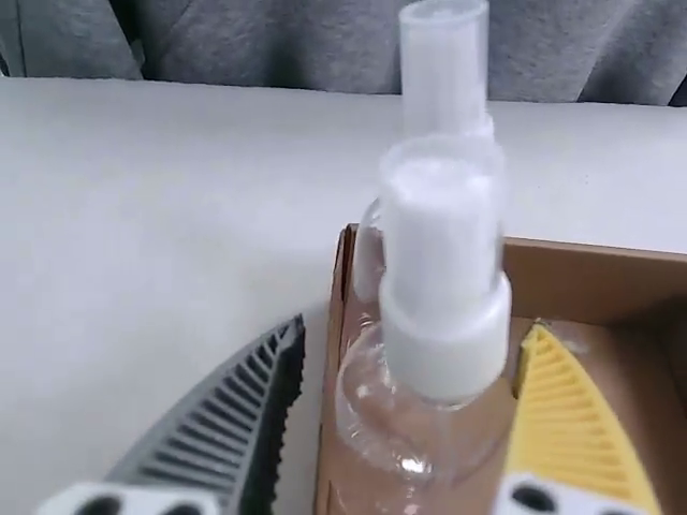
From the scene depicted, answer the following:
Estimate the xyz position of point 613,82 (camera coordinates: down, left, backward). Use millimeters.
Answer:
(-124, -189, -342)

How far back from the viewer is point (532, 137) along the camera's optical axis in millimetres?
332

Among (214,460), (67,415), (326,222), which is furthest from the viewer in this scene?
(326,222)

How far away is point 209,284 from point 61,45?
0.653 feet

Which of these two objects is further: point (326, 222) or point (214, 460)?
point (326, 222)

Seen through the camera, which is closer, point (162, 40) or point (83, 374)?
point (83, 374)

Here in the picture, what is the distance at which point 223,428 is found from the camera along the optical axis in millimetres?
92

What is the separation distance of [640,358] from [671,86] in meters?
0.230

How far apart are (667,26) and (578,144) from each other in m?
0.085

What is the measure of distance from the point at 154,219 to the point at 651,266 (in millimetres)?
237

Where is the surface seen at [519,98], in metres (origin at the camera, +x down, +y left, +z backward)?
(-0.112, -0.121, -0.340)

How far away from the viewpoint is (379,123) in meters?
0.329

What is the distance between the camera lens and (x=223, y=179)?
28.4cm

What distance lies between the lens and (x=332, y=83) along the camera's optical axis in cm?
33.0

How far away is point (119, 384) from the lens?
0.658 ft

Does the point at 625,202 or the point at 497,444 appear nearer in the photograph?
the point at 497,444

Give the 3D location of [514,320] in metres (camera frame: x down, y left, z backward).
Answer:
(0.030, -0.082, -0.233)

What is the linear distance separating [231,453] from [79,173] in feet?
0.808

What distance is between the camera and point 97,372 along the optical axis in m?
0.203

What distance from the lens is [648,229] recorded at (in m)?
0.284

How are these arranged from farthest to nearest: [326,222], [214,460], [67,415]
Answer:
[326,222] > [67,415] > [214,460]

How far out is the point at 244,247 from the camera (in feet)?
0.829

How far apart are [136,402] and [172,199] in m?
0.119
